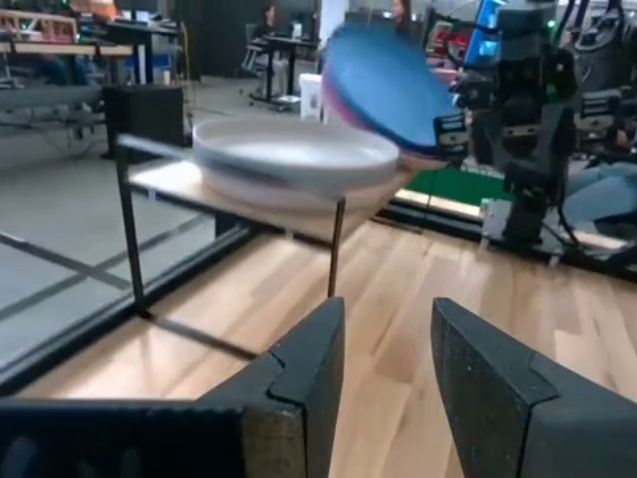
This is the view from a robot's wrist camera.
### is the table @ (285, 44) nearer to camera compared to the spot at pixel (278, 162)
No

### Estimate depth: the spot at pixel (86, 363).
The depth is 38 centimeters.

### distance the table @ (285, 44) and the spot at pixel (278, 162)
They're about 465 centimeters apart.

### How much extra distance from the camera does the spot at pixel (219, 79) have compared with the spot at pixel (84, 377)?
452 centimeters farther.

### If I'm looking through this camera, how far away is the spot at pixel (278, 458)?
The spot at pixel (278, 458) sits about 4 centimeters away.

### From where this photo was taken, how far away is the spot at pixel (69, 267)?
Roughly 206 centimeters from the viewpoint.

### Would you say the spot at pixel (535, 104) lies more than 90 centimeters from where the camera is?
No

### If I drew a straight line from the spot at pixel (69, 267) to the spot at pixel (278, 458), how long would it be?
Around 232 centimeters, point to point.

